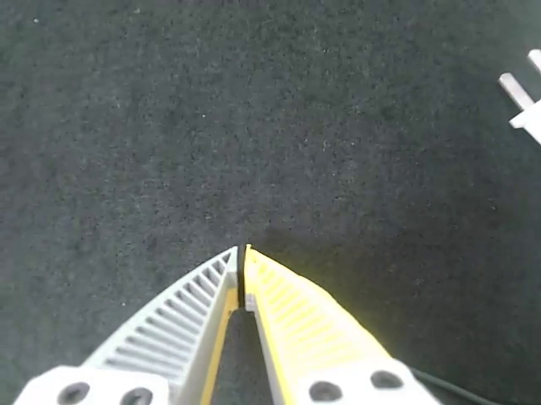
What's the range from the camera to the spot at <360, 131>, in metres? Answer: I'd say 0.141 m.
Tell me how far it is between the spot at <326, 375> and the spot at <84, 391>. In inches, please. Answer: I get 1.8 in.
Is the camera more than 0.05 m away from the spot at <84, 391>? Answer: yep
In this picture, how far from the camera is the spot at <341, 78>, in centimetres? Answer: I'd estimate 14.4 cm.
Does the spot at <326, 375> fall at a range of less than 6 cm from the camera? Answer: nope
